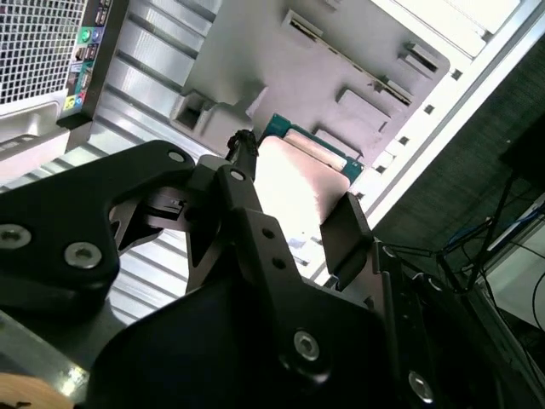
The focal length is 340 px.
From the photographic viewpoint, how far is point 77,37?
0.29 metres

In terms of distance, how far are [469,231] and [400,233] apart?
0.24m

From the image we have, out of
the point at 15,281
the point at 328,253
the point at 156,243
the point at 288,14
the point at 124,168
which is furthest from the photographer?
the point at 156,243

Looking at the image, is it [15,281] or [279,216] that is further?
[279,216]

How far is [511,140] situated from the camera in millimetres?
1135

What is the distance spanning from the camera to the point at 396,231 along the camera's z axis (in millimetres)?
1330

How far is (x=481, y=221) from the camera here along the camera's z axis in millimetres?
1280

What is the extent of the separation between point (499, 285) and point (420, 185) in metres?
0.50

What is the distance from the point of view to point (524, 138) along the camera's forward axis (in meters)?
1.11

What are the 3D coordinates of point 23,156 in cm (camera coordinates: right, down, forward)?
(-21.0, -3.8, 28.2)

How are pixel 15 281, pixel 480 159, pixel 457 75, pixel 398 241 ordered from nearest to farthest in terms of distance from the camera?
pixel 15 281 < pixel 457 75 < pixel 480 159 < pixel 398 241

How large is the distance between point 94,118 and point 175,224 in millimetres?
338

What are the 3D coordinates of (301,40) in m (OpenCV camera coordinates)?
(0.029, -0.156, 0.324)

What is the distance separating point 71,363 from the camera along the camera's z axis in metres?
0.06

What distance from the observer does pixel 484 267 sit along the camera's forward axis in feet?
4.12

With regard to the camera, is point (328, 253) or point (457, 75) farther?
point (457, 75)

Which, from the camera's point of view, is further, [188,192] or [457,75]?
[457,75]

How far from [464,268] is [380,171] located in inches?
46.35

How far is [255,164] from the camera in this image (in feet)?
0.43

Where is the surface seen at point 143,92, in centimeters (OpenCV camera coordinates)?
(-14.0, -11.9, 36.7)

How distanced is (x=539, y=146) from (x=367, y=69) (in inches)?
43.92

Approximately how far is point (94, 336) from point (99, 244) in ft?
0.06

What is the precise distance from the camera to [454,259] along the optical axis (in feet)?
4.30
